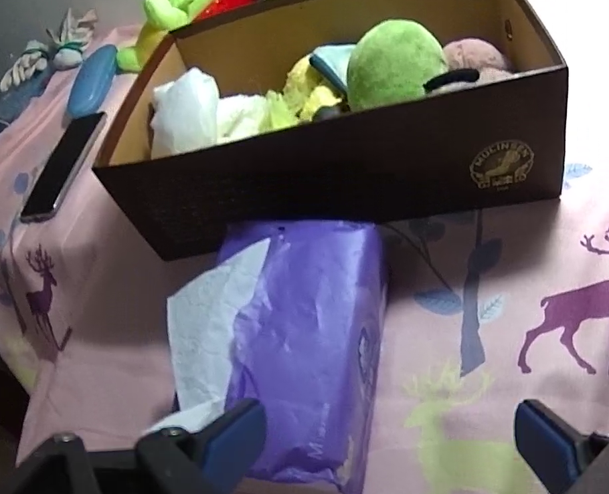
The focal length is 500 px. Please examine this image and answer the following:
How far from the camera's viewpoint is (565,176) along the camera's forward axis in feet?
1.105

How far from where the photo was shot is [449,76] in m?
0.306

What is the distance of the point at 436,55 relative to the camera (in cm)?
32.4

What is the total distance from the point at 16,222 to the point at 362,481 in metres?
0.558

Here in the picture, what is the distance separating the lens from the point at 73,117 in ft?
2.146

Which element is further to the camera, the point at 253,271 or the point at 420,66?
the point at 420,66

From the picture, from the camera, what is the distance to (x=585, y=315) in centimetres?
25.9

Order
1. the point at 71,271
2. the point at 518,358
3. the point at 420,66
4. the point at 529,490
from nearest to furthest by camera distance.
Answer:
the point at 529,490
the point at 518,358
the point at 420,66
the point at 71,271

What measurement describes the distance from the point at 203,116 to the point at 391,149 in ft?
0.434

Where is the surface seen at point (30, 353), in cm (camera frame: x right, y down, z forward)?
(-36.6, 12.8, 57.4)

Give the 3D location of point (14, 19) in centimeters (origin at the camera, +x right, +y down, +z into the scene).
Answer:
(-63.8, -48.2, 84.9)

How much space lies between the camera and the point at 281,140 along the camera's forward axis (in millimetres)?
287

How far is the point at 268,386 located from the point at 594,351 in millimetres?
180

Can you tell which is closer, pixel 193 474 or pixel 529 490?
pixel 193 474

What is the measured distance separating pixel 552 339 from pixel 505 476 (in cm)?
8.7

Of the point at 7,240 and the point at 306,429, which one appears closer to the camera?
the point at 306,429

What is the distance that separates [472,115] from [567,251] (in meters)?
0.114

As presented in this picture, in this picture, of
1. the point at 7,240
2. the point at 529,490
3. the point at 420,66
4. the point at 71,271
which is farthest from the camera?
the point at 7,240

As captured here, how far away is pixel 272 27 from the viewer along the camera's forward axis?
17.67 inches

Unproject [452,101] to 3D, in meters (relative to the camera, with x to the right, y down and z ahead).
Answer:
(0.080, -0.083, 0.264)

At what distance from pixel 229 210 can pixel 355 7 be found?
23.5 centimetres

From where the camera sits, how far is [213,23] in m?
0.447

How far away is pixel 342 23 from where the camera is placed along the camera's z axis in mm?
441
